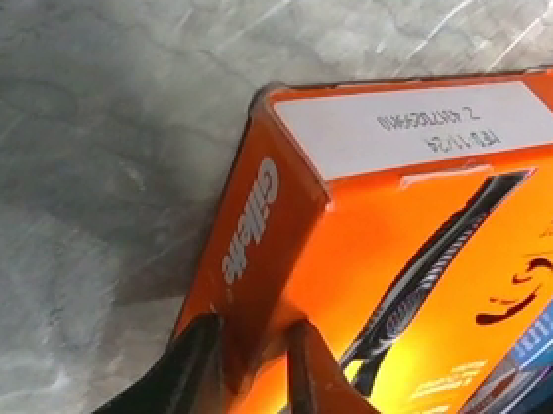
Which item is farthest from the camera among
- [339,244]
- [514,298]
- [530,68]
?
[514,298]

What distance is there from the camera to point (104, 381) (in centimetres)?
16.7

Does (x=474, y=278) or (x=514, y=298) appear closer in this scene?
(x=474, y=278)

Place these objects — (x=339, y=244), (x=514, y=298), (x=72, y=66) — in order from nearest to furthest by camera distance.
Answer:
(x=72, y=66) → (x=339, y=244) → (x=514, y=298)

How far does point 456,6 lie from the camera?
5.24 inches

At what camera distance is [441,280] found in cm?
15.7

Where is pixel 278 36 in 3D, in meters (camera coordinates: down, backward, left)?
(-0.025, -0.117, 0.000)

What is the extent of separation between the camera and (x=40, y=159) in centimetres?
11.1

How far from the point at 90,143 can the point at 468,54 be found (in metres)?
0.073

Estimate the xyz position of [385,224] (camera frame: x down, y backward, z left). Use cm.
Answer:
(0.3, -12.8, -1.8)

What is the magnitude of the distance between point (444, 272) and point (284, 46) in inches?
2.38

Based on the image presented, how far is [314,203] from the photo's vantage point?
115 mm

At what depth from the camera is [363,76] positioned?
0.134 meters

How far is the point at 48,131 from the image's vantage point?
10.8cm

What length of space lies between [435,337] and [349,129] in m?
0.074

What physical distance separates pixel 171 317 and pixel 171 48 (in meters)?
0.070

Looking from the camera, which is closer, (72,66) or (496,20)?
(72,66)

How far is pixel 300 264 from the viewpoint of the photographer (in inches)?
4.89

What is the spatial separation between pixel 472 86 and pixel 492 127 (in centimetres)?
1.2

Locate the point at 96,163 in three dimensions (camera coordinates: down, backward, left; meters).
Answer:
(-0.006, -0.118, 0.027)

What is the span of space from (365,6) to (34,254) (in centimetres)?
6.6

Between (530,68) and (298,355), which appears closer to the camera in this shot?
(298,355)

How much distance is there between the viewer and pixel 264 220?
0.421 ft
